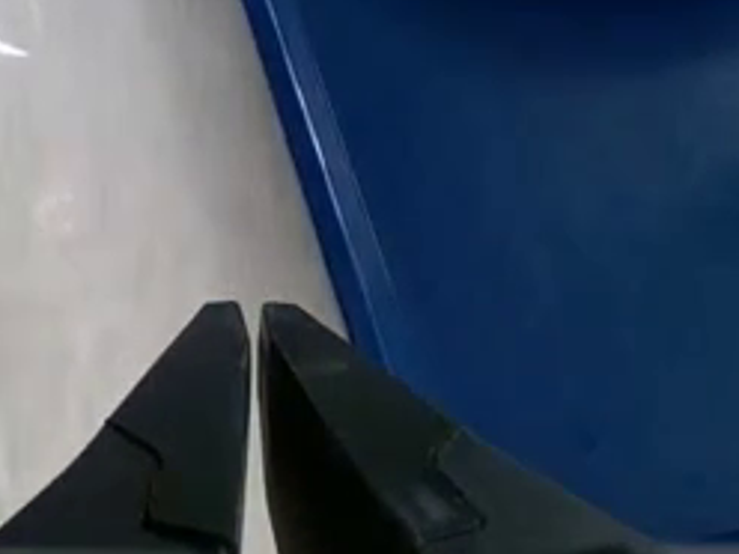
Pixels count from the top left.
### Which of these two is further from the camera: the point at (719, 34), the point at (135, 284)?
point at (719, 34)

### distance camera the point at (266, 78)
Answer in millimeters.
339

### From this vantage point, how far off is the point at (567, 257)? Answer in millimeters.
329

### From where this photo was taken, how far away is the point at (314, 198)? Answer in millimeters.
318

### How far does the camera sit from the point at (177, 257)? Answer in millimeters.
314

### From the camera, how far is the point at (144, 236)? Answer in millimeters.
315

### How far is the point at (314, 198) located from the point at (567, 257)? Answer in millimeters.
83

